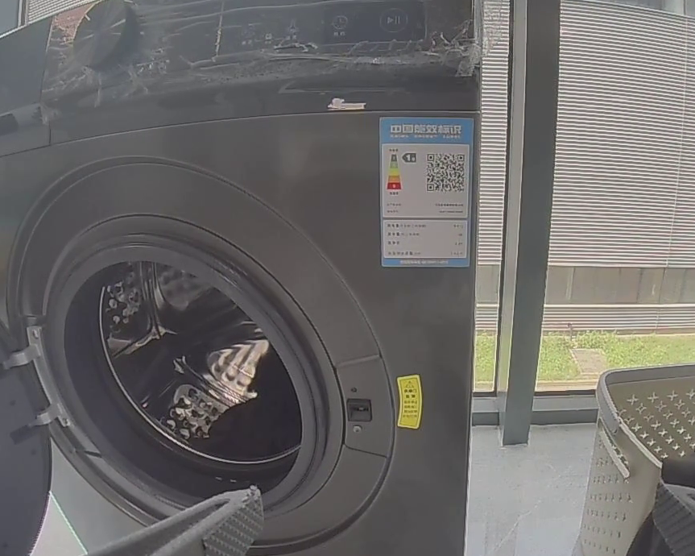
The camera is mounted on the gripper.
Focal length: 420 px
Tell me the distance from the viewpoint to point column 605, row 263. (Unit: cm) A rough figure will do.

89 centimeters

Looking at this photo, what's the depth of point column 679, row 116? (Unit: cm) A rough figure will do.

73 centimeters

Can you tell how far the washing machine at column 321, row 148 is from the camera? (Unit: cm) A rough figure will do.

30 centimeters

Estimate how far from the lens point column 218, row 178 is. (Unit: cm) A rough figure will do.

33 centimeters

